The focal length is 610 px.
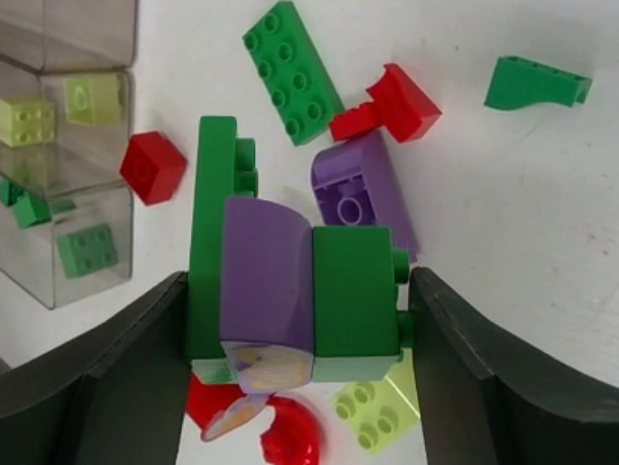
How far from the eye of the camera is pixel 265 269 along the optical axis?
0.415 feet

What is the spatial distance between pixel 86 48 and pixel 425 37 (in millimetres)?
203

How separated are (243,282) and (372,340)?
0.106ft

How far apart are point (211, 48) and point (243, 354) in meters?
0.242

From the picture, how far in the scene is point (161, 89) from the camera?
366 millimetres

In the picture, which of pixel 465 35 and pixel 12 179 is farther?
pixel 12 179

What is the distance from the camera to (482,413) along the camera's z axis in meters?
0.079

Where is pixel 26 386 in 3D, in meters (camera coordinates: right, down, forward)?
(-0.038, 0.020, 0.082)

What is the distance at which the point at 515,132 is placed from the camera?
0.235m

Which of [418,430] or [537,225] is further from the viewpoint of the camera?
[418,430]

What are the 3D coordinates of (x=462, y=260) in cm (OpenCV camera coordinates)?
(6.7, 1.2, 26.5)

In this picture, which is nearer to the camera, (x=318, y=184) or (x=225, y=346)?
(x=225, y=346)

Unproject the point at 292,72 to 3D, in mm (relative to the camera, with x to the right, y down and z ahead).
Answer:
(-8, -77, 287)

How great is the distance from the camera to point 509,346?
0.094 metres

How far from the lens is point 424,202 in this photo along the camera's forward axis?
0.886 feet

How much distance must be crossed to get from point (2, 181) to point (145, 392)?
46.0cm

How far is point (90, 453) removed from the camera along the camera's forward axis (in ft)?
0.270

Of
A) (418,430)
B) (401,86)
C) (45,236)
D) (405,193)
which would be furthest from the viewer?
(45,236)

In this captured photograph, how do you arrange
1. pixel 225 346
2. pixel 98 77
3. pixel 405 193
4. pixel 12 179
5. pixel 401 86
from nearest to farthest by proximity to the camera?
pixel 225 346 → pixel 401 86 → pixel 405 193 → pixel 98 77 → pixel 12 179

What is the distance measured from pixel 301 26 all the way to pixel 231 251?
0.189 metres

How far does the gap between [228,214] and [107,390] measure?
1.97 inches

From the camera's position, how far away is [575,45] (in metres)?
0.213

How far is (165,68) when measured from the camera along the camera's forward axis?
358 millimetres
